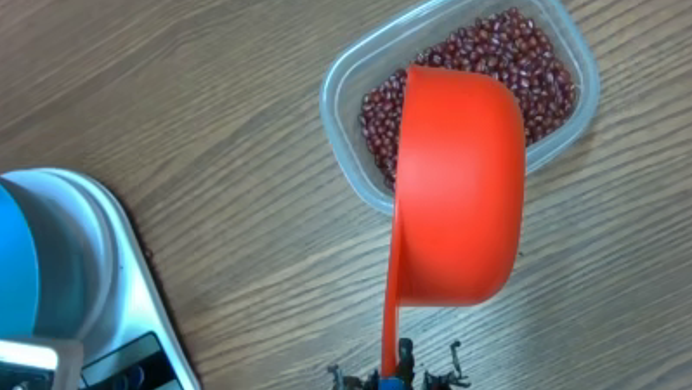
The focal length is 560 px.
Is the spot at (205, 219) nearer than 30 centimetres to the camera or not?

No.

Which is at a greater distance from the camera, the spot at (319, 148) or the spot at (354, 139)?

The spot at (319, 148).

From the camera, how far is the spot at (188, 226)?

44.8 centimetres.

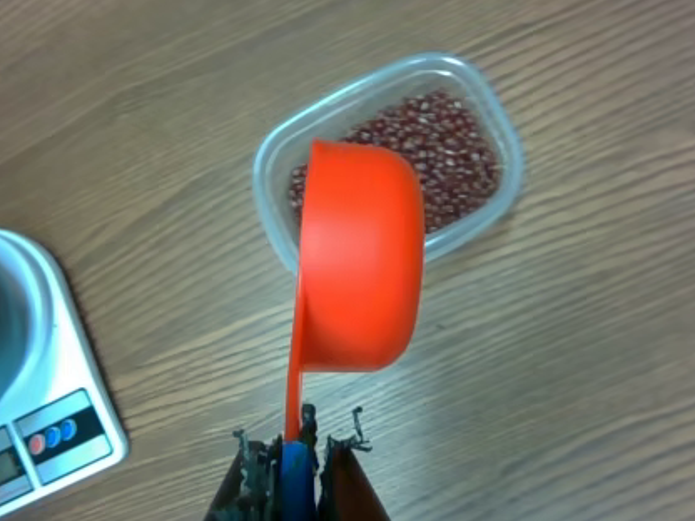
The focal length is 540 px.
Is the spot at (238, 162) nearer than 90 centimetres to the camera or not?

Yes.

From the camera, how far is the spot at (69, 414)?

39.4 centimetres.

